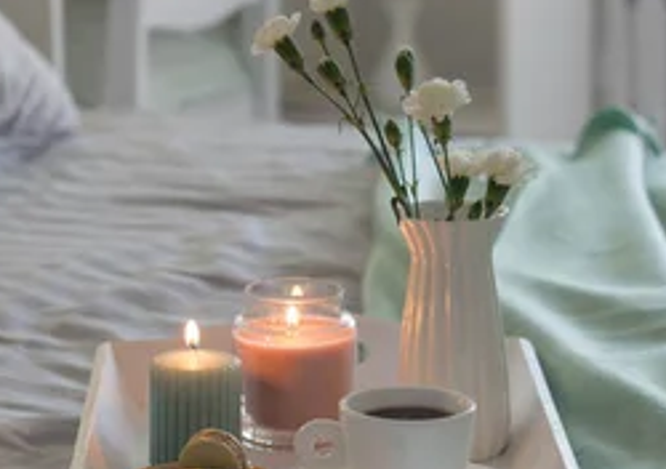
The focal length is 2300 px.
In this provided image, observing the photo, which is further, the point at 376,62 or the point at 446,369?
the point at 376,62

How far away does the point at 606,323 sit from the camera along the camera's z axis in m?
1.60

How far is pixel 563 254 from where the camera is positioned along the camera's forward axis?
1800mm

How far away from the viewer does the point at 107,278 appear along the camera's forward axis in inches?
69.4

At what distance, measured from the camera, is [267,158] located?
7.09ft

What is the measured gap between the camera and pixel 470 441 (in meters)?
1.21

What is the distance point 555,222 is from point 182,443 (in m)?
0.63

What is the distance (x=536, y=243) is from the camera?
1824 millimetres

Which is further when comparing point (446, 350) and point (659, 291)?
point (659, 291)

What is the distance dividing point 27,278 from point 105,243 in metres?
0.12

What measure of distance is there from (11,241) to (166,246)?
0.44 feet

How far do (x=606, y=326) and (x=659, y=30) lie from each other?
6.23 ft

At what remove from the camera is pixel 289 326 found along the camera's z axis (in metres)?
1.37

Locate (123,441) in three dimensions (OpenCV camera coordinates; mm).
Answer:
(-124, 122, 1365)

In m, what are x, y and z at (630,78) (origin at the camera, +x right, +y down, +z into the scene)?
(0.45, -0.24, 3.48)

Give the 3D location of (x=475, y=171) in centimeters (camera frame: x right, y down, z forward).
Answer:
(8, -3, 127)

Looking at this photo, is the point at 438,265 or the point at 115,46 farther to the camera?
the point at 115,46

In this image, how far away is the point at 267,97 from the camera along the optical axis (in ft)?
10.6

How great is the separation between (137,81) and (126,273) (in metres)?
1.15

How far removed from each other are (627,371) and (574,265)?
310 mm

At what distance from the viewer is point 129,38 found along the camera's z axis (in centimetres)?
289

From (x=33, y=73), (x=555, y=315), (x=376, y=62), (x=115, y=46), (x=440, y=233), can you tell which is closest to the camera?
(x=440, y=233)

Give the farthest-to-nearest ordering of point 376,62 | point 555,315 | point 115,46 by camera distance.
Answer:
point 376,62 → point 115,46 → point 555,315
